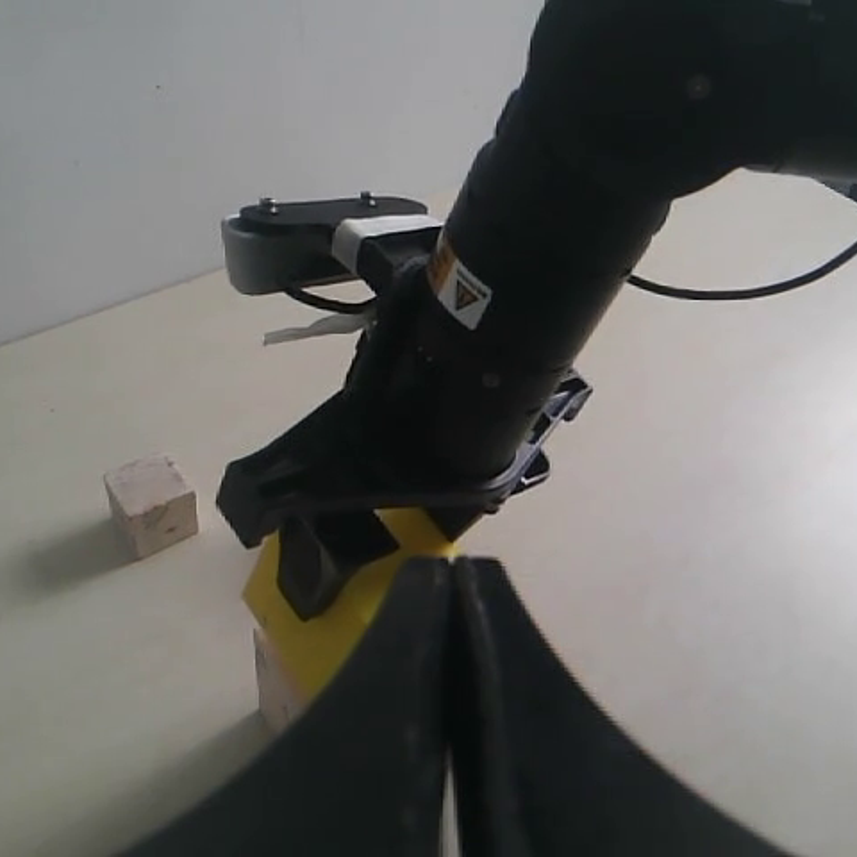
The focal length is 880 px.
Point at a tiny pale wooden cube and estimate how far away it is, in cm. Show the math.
Location: (150, 495)
Endpoints: (132, 462), (173, 544)
Size in pixels = √((173 − 132)² + (544 − 462)²) = 92 px
Physical size ≈ 5.5 cm
Distance from the camera = focal length × physical size / size in pixels = 880 × 5.5 / 92 = 52.6 cm
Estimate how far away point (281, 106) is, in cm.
68.4
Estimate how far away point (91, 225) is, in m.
0.636
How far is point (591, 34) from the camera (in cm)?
21.9
